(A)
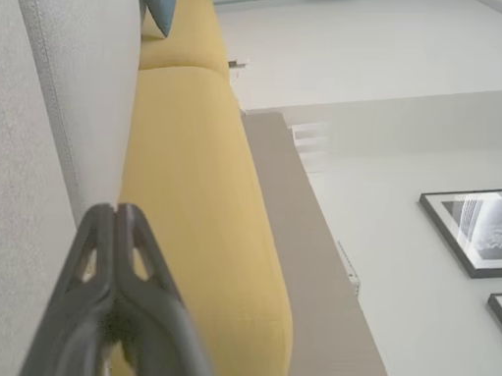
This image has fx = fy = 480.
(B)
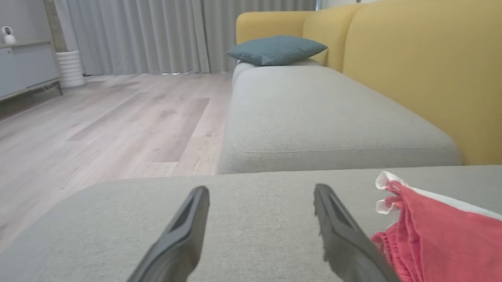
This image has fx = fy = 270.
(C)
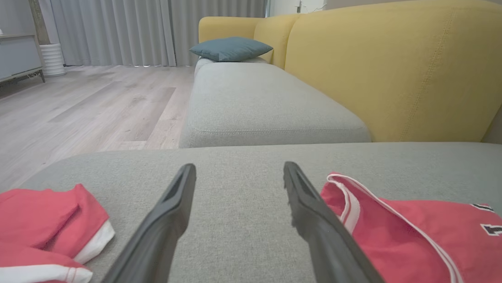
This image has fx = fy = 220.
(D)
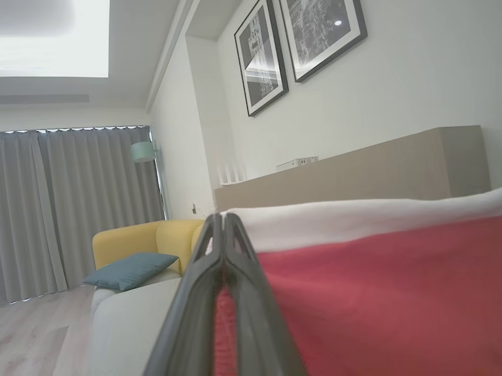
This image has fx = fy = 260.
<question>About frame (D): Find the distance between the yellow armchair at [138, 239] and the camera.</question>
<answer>2.60 meters</answer>
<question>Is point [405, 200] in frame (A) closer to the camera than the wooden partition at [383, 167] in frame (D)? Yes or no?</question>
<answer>no</answer>
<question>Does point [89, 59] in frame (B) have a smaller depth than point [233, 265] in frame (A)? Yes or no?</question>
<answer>no</answer>
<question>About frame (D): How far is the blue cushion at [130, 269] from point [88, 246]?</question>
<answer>2.07 meters</answer>
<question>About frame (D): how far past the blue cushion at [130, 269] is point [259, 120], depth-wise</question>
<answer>0.27 meters</answer>
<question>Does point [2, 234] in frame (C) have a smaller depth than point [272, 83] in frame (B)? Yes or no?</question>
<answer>yes</answer>
